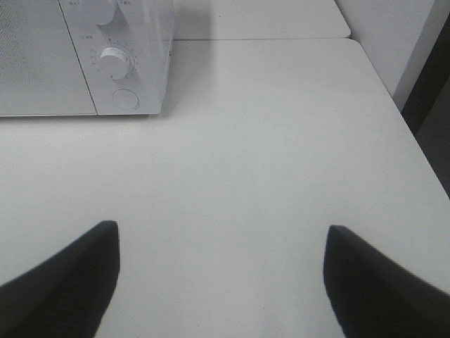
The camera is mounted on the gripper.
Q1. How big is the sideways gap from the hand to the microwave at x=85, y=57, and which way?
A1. Left 16.8cm

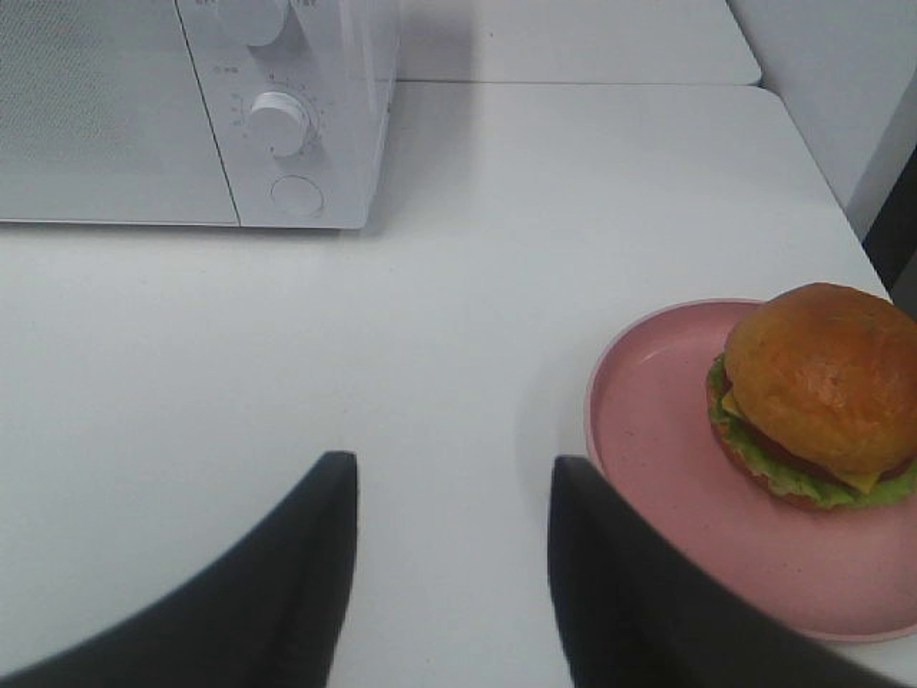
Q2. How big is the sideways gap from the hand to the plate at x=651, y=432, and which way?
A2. Right 11.7cm

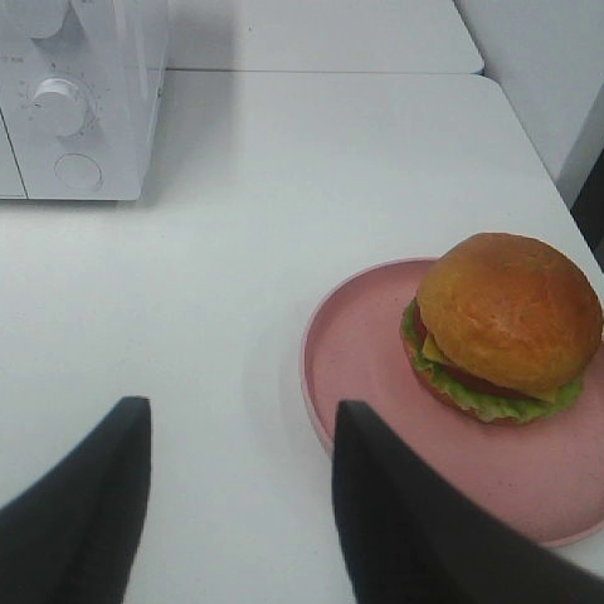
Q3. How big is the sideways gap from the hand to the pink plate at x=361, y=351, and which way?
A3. Right 8.3cm

